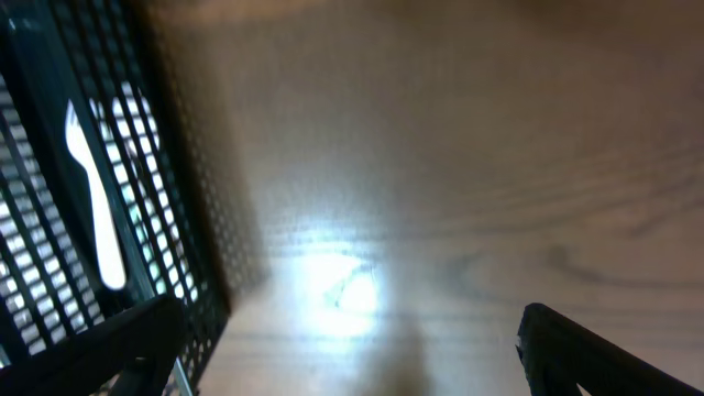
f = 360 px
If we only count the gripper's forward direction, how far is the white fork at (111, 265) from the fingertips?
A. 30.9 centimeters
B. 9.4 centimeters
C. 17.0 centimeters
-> C.
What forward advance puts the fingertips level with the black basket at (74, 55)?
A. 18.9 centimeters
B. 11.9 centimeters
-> B.
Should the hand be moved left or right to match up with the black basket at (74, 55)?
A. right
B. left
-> B.
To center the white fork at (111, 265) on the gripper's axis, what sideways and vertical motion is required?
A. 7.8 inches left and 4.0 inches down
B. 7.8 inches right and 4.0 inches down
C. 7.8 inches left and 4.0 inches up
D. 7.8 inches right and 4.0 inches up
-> A.
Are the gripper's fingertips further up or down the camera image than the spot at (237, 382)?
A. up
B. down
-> A.
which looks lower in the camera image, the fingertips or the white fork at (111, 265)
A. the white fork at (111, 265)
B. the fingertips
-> B.
